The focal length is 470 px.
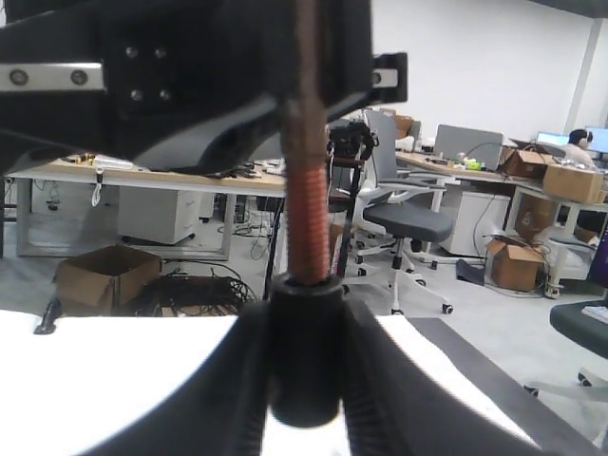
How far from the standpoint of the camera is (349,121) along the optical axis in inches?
81.52

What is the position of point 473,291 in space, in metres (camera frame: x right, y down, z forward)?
(1.108, 0.558, 3.077)

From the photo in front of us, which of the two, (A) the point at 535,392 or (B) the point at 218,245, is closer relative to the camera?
(A) the point at 535,392

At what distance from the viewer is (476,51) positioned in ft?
15.920

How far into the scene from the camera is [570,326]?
5.539ft

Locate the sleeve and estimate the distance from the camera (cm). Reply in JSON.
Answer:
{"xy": [304, 365], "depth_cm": 10.5}

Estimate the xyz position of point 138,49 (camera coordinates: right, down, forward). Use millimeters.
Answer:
(-45, -42, 125)

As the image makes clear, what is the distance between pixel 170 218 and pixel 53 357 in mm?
2445

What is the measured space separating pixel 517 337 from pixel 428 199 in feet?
4.224

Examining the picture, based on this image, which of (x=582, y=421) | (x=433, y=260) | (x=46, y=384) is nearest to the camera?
(x=46, y=384)

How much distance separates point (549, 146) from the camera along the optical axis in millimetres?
3622

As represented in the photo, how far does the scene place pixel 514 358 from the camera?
2.220 meters

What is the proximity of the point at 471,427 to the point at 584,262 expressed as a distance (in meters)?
2.227

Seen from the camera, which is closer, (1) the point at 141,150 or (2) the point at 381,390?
(2) the point at 381,390

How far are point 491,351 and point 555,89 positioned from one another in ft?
13.281

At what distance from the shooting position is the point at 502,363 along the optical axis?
2.161m

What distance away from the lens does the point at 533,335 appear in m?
2.510

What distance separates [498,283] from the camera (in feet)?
10.485
